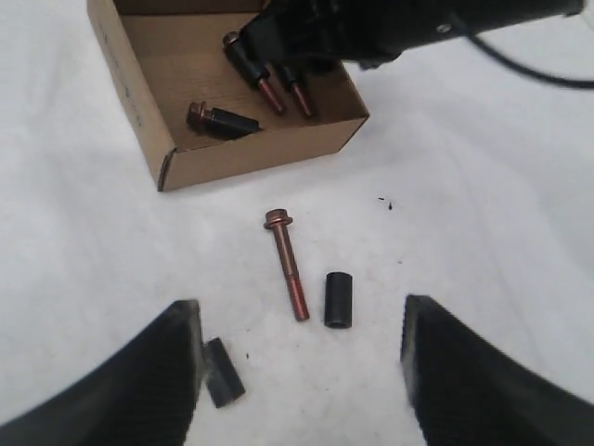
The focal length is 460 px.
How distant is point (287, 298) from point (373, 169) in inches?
5.22

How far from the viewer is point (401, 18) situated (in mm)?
242

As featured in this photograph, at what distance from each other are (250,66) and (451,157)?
0.191 m

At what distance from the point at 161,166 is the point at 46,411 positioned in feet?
0.674

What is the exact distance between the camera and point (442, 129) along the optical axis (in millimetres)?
414

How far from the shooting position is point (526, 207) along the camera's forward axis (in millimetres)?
410

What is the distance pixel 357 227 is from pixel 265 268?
80 mm

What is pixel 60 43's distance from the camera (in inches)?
12.10

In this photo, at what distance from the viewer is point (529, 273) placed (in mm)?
376

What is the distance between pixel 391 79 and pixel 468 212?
0.453ft

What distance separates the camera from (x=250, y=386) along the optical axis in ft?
0.847

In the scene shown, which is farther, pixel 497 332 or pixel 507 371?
pixel 497 332

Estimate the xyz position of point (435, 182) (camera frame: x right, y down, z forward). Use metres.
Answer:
(0.115, -0.017, 0.383)

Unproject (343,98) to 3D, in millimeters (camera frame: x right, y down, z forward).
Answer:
(33, -76, 333)

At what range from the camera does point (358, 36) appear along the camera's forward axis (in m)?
0.265

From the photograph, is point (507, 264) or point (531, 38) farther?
point (531, 38)

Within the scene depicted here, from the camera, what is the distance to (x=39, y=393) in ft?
0.724

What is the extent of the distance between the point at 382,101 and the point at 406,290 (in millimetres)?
169

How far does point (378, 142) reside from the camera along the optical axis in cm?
37.8

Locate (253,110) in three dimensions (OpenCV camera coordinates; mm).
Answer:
(-33, -70, 343)

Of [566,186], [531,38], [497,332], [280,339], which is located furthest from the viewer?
[531,38]

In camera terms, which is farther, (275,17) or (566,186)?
(566,186)

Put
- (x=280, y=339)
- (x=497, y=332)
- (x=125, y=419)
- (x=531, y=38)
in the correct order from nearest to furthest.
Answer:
(x=125, y=419)
(x=280, y=339)
(x=497, y=332)
(x=531, y=38)
